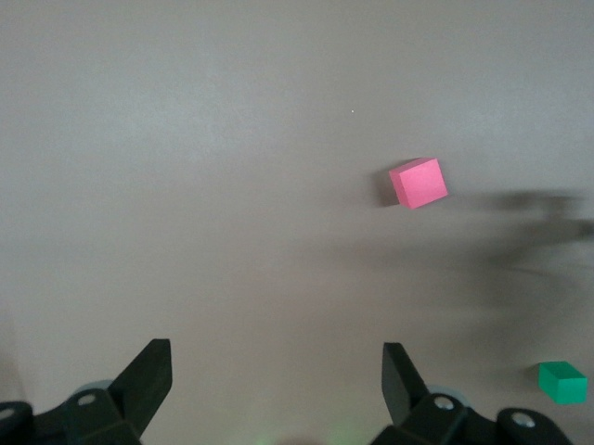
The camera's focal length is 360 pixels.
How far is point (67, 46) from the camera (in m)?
0.549
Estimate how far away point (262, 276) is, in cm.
62.8
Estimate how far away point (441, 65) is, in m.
0.558
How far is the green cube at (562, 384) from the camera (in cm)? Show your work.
Actual size ≈ 7.1 cm
Edge pixels: (562, 362), (562, 402)
Size in pixels = 402 - 362 = 40 px
Distance = focal length · actual size / size in pixels = 360 · 7.1 / 40 = 63.9 cm
